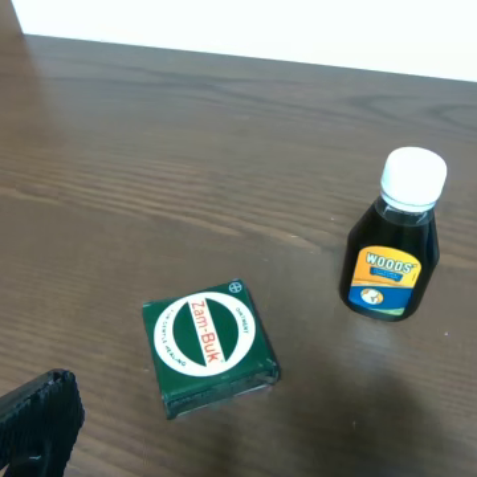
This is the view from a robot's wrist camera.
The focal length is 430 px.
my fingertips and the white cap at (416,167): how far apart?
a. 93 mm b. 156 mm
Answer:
b
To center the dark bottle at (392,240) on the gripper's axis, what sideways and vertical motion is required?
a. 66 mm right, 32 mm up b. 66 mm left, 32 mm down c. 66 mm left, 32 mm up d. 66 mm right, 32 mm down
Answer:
d
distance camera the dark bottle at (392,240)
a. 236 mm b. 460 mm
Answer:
a
